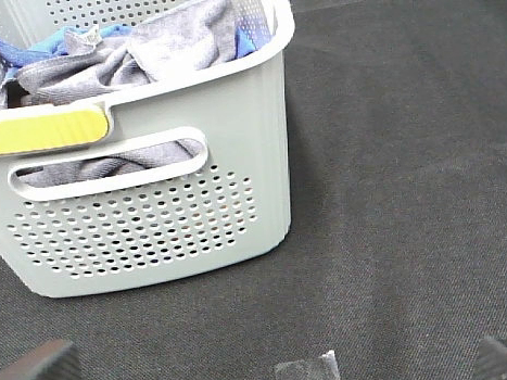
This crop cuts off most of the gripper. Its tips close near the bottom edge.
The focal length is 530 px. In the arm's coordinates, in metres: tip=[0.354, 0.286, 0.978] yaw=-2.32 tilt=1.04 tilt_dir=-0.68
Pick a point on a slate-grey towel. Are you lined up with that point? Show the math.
Slate-grey towel: at (139, 55)
Where the gripper would land if lowered vertically: below the picture
Offset right in the picture ≈ -0.136 m
Offset up in the picture ≈ 0.375 m
Picture right, in the arm's axes = (cos(yaw), sin(yaw)) = (cos(-2.32), sin(-2.32)) = (-0.681, -0.732)
Picture up, in the arm's axes = (-sin(yaw), cos(yaw)) = (0.732, -0.681)
Move = offset right × picture right + offset up × picture up = -0.136 × (-0.681, -0.732) + 0.375 × (0.732, -0.681) = (0.367, -0.156) m
New position = tip + move = (0.354, 0.286) + (0.367, -0.156) = (0.721, 0.130) m
Length of the move = √(0.367² + (-0.156)²) = 0.399 m
Lined up (within 0.02 m)? 0.399 ≥ 0.02, so no
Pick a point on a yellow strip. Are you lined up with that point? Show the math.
Yellow strip: at (24, 133)
Where the gripper would land if lowered vertically: below the picture
Offset right in the picture ≈ -0.145 m
Offset up in the picture ≈ 0.178 m
Picture right, in the arm's axes = (cos(yaw), sin(yaw)) = (cos(-2.32), sin(-2.32)) = (-0.681, -0.732)
Picture up, in the arm's axes = (-sin(yaw), cos(yaw)) = (0.732, -0.681)
Move = offset right × picture right + offset up × picture up = -0.145 × (-0.681, -0.732) + 0.178 × (0.732, -0.681) = (0.229, -0.015) m
New position = tip + move = (0.354, 0.286) + (0.229, -0.015) = (0.583, 0.271) m
Length of the move = √(0.229² + (-0.015)²) = 0.229 m
Lined up (within 0.02 m)? 0.229 ≥ 0.02, so no
